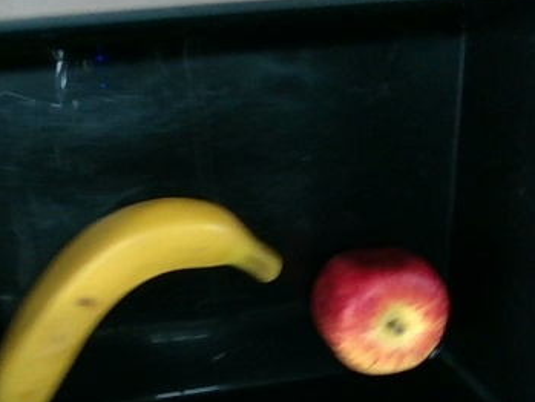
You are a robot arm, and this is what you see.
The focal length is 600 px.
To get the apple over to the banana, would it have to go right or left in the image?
Left
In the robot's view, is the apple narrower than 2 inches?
No
